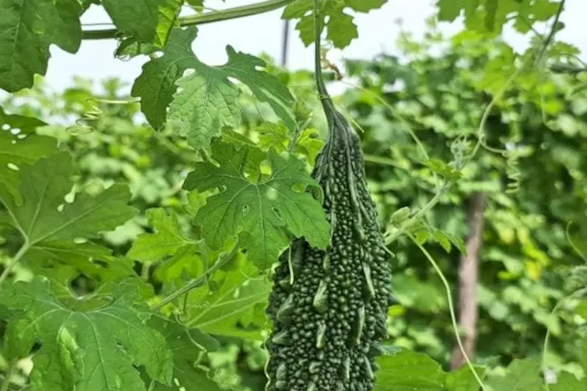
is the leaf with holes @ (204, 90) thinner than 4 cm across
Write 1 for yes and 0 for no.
0

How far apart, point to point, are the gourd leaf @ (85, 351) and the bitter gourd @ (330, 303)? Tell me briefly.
roughly 14.0 cm

